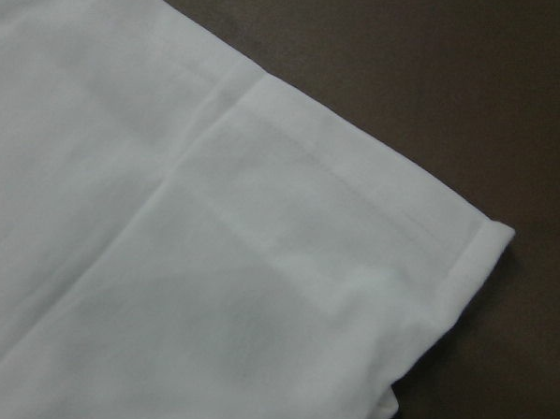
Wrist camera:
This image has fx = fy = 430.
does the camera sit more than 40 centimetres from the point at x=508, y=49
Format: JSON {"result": false}
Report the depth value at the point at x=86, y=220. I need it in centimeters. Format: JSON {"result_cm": 19.2}
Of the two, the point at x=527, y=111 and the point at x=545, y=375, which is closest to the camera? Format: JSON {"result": "point at x=545, y=375"}
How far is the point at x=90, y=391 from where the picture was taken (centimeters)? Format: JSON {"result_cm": 17.3}
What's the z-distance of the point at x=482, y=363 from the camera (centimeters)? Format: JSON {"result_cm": 15.2}
